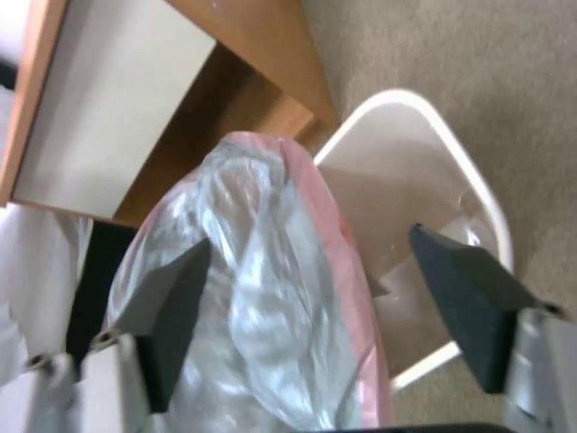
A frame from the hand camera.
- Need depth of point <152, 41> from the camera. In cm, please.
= 35.4
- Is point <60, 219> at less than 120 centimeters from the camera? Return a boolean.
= True
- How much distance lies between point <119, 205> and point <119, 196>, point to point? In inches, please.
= 1.0
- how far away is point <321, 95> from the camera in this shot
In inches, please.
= 21.9
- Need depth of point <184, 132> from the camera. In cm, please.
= 80.8
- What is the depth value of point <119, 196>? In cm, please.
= 52.9
